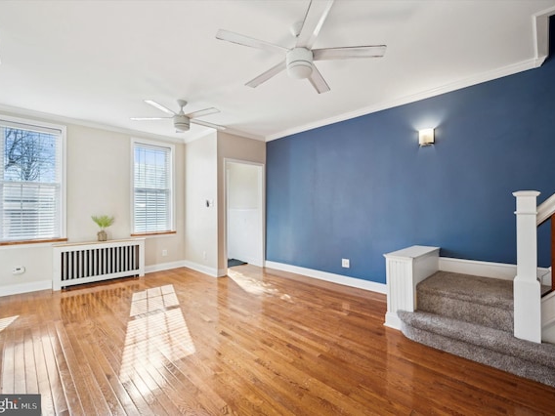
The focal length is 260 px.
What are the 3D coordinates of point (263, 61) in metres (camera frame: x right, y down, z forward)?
(-0.14, -1.47, 2.61)

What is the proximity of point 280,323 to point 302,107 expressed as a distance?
9.69 feet

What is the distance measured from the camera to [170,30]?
220 cm

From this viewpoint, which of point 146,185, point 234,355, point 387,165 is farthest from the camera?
point 146,185

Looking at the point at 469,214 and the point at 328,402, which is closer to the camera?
the point at 328,402

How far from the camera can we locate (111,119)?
4.40 metres

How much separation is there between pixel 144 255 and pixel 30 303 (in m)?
1.66

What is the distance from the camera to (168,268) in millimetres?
5406

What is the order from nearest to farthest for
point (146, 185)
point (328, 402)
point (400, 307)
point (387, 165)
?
point (328, 402)
point (400, 307)
point (387, 165)
point (146, 185)

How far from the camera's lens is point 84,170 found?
14.8ft

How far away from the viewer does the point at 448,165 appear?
10.3 feet

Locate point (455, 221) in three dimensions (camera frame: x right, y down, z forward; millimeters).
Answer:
(2156, 160, 3070)

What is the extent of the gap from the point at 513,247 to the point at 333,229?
227 centimetres

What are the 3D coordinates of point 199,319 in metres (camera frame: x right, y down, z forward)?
(-0.87, 1.27, 2.98)

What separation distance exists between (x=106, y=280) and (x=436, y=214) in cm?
524

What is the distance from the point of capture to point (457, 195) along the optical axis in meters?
3.06

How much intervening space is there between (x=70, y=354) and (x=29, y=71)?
293 cm

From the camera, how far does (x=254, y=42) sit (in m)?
1.86

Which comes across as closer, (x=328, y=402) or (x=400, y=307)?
(x=328, y=402)

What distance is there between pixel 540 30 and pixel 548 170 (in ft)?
4.23

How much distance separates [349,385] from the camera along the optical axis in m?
1.84

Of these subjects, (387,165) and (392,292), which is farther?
(387,165)

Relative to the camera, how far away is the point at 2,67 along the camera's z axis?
111 inches
